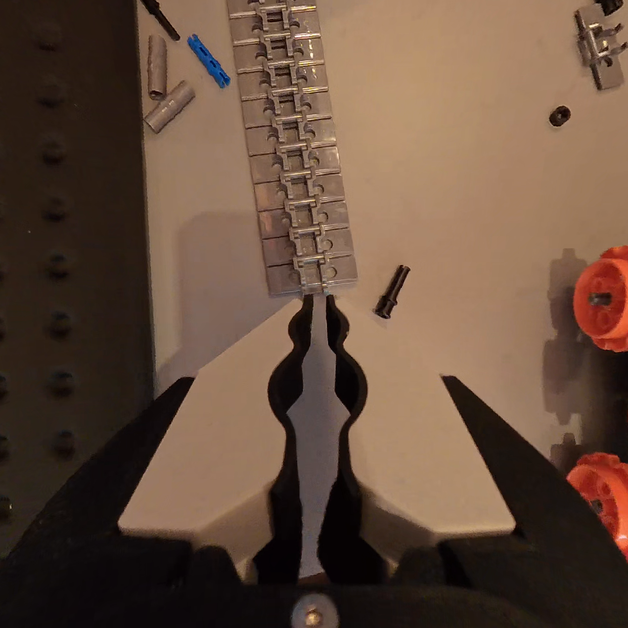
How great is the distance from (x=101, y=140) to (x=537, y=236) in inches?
7.30

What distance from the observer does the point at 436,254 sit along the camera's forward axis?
181mm

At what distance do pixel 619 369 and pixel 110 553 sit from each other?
0.204m

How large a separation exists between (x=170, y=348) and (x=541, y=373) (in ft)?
0.530

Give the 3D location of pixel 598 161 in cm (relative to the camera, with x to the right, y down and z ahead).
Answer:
(12.9, -6.8, 18.7)

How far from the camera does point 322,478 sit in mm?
169

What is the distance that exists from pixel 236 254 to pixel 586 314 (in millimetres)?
148

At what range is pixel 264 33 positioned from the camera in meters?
0.184

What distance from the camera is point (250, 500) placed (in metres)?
0.066

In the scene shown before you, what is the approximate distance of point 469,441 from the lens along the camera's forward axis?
0.077 metres

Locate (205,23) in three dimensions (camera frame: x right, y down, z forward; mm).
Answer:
(-47, -126, 187)

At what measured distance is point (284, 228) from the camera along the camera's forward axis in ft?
0.590

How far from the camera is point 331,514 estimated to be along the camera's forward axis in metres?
0.167

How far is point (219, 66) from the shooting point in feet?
0.599

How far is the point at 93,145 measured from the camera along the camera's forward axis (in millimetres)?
161

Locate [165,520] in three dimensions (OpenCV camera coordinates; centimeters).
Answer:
(-2.3, 3.3, 6.3)
